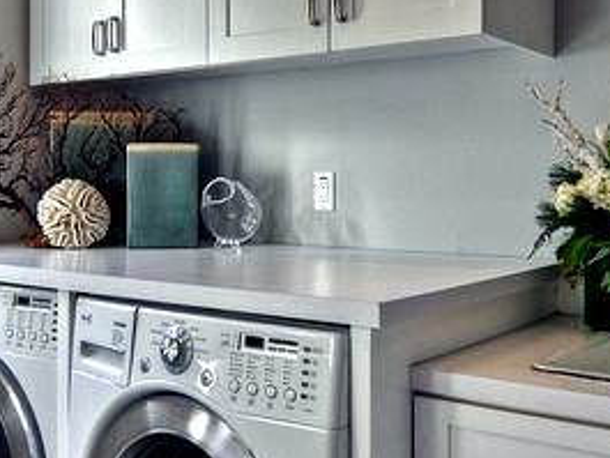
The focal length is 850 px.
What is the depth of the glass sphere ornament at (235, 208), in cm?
227.5
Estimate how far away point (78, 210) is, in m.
2.340
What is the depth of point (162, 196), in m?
2.312
